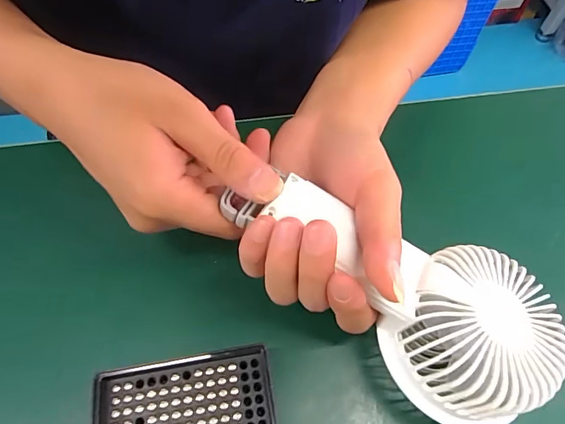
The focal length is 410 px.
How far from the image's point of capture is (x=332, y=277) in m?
0.18

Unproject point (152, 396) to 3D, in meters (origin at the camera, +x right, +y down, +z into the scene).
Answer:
(-0.067, 0.096, 0.212)

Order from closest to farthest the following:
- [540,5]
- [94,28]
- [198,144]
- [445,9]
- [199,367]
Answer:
[198,144], [199,367], [94,28], [445,9], [540,5]

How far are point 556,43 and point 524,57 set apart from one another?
0.11 meters

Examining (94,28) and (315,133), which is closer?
(315,133)

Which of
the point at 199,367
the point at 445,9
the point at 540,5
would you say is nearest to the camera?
the point at 199,367

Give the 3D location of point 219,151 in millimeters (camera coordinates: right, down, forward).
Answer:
(-30, -29, 198)

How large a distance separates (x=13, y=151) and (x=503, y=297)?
0.34 meters

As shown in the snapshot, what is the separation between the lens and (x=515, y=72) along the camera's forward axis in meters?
1.50

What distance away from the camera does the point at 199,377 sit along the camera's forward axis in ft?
0.71

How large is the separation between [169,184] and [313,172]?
0.260ft

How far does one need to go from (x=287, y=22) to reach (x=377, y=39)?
0.08 meters

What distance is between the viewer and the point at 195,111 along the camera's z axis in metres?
0.20

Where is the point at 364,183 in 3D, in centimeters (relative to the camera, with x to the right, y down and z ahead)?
(4.1, -1.4, 19.9)

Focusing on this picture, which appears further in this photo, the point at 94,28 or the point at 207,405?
the point at 94,28

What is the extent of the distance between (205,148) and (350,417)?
6.42 inches

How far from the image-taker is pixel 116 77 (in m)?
0.20

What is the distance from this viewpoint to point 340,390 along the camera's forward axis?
228 mm

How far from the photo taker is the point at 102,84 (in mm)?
204

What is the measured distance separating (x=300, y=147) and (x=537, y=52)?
1.61 metres

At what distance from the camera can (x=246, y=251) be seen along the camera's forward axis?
7.75 inches

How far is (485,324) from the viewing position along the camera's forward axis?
0.18 meters

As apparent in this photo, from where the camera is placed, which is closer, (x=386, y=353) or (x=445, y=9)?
(x=386, y=353)
